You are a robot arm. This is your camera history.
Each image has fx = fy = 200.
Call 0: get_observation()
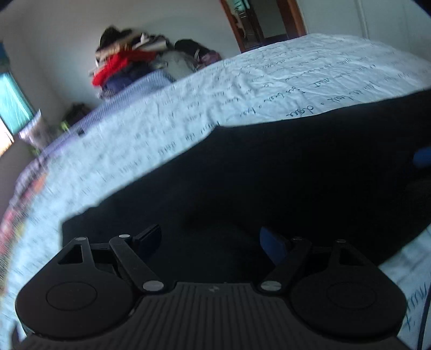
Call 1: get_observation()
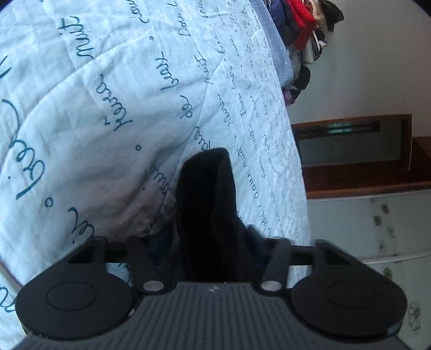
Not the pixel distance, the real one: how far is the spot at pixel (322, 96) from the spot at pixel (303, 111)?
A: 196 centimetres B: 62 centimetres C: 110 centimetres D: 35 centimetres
D
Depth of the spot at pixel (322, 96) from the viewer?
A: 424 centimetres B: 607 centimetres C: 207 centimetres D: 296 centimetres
C
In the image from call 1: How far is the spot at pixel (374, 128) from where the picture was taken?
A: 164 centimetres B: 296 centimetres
B
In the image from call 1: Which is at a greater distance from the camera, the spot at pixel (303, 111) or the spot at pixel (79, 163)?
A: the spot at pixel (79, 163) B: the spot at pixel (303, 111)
B
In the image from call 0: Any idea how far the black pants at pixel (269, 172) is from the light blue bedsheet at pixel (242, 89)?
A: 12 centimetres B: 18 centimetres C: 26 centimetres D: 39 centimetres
C
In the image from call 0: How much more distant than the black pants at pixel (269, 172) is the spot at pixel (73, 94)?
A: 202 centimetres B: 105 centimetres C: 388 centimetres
A
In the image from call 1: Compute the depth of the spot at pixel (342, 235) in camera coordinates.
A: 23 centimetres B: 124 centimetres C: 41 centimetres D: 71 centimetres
B
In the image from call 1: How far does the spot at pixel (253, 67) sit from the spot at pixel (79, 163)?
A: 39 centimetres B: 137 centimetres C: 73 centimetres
A
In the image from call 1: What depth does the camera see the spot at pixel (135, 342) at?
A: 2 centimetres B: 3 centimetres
B
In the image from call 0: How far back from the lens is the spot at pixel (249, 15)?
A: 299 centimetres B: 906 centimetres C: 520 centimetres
A
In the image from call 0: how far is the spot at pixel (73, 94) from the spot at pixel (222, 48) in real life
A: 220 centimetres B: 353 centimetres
A
